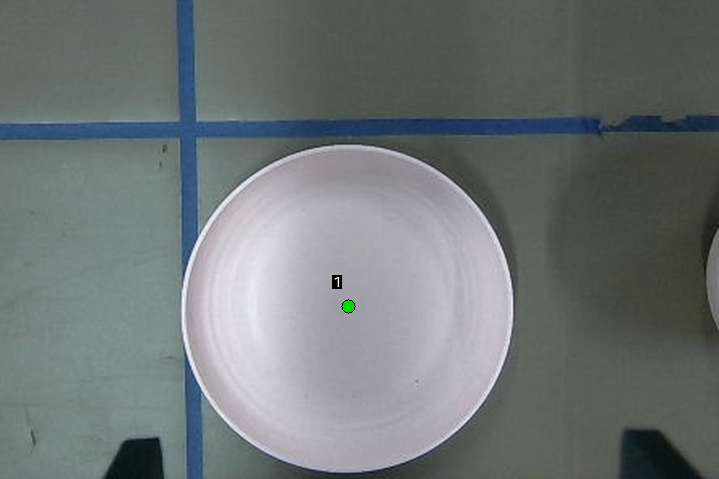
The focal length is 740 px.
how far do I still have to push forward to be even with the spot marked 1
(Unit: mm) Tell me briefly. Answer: 308 millimeters in the pointing direction.
